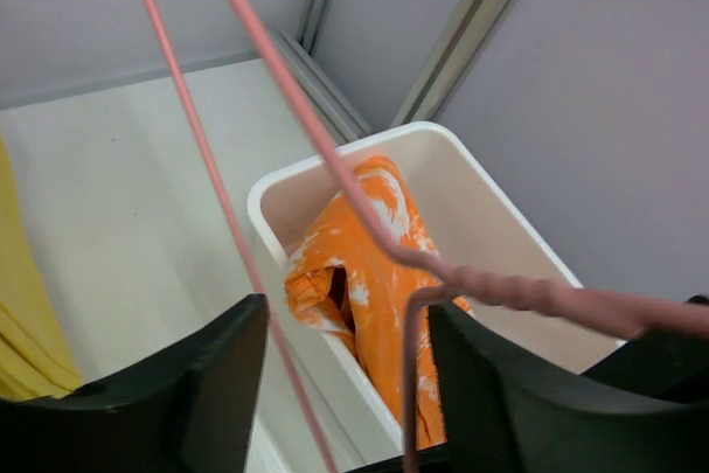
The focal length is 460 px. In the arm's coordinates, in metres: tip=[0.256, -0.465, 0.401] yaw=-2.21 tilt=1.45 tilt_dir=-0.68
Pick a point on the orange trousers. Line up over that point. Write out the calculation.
Orange trousers: at (370, 263)
Spot straight below the gripper: (225, 461)
Gap right in the picture ~ 0.068 m
Gap up in the picture ~ 0.111 m
Picture right, in the arm's axes = (cos(yaw), sin(yaw)) = (cos(-2.21), sin(-2.21)) = (-0.597, -0.803)
Picture up, in the arm's axes = (-sin(yaw), cos(yaw)) = (0.803, -0.597)
Move = gap right * picture right + gap up * picture up = 0.068 * (-0.597, -0.803) + 0.111 * (0.803, -0.597) = (0.049, -0.121) m
New position = tip + move = (0.256, -0.465) + (0.049, -0.121) = (0.305, -0.586) m
Length of the move = sqrt(0.049**2 + (-0.121)**2) = 0.131 m
Lined up before the move (within 0.02 m)? 0.131 >= 0.02, so no
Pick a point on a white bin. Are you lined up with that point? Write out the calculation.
White bin: at (489, 216)
Spot straight below the gripper: (225, 461)
Gap right in the picture ~ 0.251 m
Gap up in the picture ~ 0.251 m
Picture right, in the arm's axes = (cos(yaw), sin(yaw)) = (cos(-2.21), sin(-2.21)) = (-0.597, -0.803)
Picture up, in the arm's axes = (-sin(yaw), cos(yaw)) = (0.803, -0.597)
Move = gap right * picture right + gap up * picture up = 0.251 * (-0.597, -0.803) + 0.251 * (0.803, -0.597) = (0.052, -0.351) m
New position = tip + move = (0.256, -0.465) + (0.052, -0.351) = (0.308, -0.816) m
Length of the move = sqrt(0.052**2 + (-0.351)**2) = 0.355 m
Lined up (within 0.02 m)? 0.355 >= 0.02, so no
